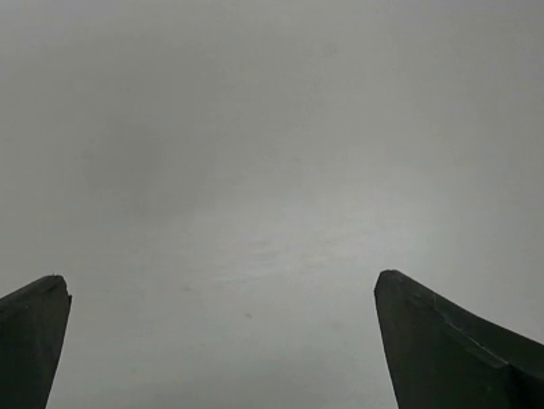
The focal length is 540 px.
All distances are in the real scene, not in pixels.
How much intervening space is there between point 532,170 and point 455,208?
0.066 meters

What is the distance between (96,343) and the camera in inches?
14.39

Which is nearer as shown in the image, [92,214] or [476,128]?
[92,214]

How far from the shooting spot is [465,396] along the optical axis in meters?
0.092

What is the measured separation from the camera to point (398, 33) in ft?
1.395

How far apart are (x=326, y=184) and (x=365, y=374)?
13.6cm

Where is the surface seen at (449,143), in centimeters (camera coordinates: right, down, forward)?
(13.2, -4.5, 40.8)

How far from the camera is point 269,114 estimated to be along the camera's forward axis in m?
0.406

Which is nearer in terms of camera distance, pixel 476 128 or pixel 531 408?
pixel 531 408

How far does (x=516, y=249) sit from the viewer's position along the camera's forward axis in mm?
393

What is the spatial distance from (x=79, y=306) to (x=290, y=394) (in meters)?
0.160

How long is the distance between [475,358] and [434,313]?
22 millimetres

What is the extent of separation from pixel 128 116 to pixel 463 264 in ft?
0.881

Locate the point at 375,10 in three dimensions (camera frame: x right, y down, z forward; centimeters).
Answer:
(8.1, -15.2, 42.9)

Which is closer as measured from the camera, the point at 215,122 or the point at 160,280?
the point at 160,280

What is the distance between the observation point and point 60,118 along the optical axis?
1.308ft

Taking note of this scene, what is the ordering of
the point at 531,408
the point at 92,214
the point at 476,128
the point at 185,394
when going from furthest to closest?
the point at 476,128 → the point at 92,214 → the point at 185,394 → the point at 531,408

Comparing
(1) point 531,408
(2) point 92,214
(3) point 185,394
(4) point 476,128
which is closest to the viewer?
(1) point 531,408

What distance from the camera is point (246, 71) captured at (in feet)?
1.355

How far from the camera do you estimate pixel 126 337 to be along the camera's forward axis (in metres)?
0.367

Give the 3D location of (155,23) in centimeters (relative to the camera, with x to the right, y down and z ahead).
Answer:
(-9.2, -14.2, 41.8)

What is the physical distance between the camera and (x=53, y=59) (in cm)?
40.8

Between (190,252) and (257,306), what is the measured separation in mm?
61
